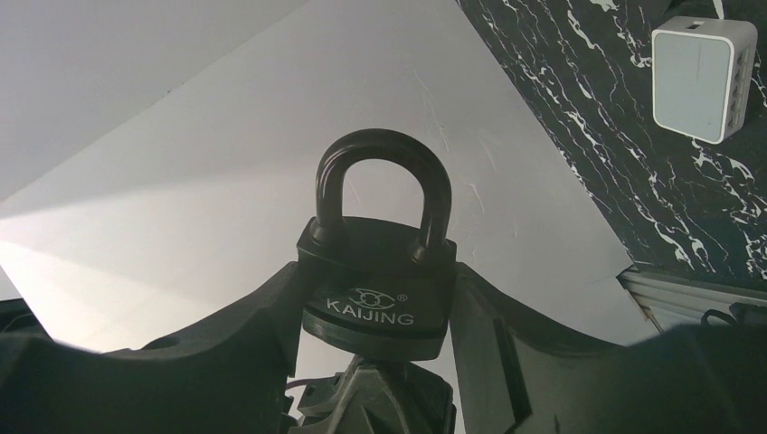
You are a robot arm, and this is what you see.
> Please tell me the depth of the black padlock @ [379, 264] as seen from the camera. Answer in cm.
Depth: 13.2 cm.
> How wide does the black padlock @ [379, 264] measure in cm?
About 5.6 cm, judging by the image.
